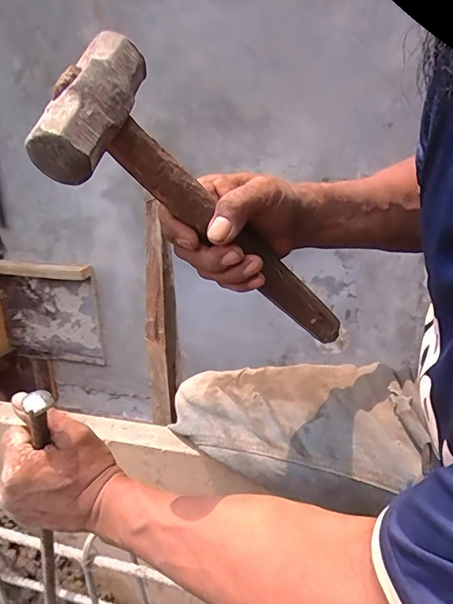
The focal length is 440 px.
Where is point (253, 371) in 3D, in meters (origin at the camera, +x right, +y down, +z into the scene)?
(0.037, 0.095, 0.598)

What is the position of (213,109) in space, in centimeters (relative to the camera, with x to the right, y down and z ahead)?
(-3.7, -56.6, 129.1)

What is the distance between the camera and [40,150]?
9.34 inches

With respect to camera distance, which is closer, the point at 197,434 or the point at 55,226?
the point at 197,434

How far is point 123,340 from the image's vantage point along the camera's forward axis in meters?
1.62

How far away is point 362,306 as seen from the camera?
1326 millimetres

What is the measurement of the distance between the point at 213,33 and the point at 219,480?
1.18m

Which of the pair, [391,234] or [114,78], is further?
[391,234]

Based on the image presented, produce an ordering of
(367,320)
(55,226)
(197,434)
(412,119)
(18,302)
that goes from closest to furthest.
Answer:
1. (197,434)
2. (412,119)
3. (367,320)
4. (55,226)
5. (18,302)

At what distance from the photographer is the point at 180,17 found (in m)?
1.22

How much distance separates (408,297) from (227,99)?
0.78m

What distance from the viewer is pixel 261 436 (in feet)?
1.62

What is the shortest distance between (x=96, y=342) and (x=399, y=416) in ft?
4.54

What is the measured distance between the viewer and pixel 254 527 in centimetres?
28.5

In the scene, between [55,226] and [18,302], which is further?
[18,302]

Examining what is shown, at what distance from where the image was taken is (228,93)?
126.9 cm

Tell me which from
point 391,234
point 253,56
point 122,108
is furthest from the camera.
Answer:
point 253,56

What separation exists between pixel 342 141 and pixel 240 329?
0.64 m

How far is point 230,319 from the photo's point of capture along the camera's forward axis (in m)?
1.42

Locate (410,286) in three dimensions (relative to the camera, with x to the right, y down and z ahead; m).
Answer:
(0.530, -0.045, 1.259)

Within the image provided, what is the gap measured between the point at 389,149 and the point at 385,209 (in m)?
0.84

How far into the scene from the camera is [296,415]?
0.49m

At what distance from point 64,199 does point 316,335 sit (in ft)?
4.27
